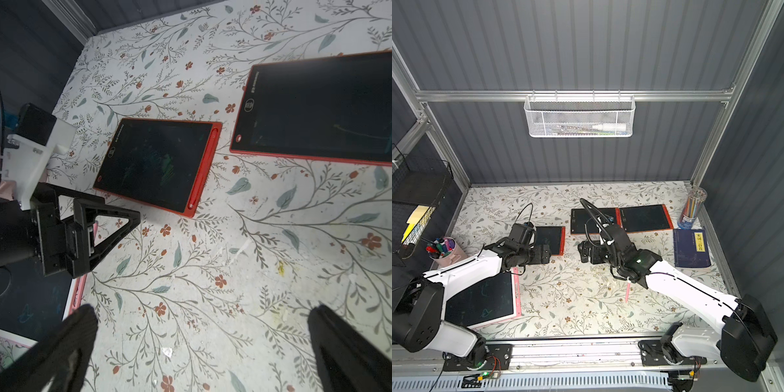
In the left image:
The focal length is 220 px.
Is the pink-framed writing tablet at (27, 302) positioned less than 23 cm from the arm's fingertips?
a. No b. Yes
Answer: a
